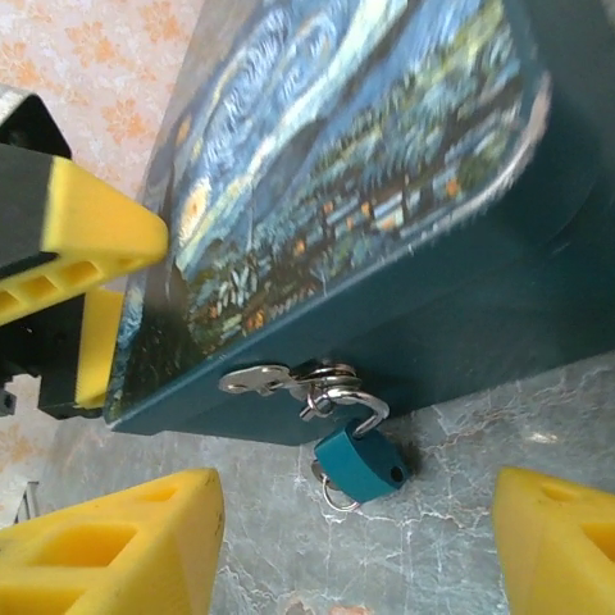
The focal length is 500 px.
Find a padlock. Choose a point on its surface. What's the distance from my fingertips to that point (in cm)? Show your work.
Where the fingertips would meet: at (358, 491), depth ≈ 9.3 cm
Padlock: at (364, 464), depth ≈ 14.5 cm
Ahead = object depth − fingertip depth = 14.5 − 9.3 = 5.2 cm
Right of the fingertips ≈ 0.2 cm
Down from the fingertips ≈ 1.2 cm
Distance = √(ahead² + right² + down²) = √(5.2² + 0.2² + 1.2²) = 5.3 cm
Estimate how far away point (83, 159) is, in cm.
61.5
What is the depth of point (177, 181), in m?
0.18
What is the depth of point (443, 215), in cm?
7.1
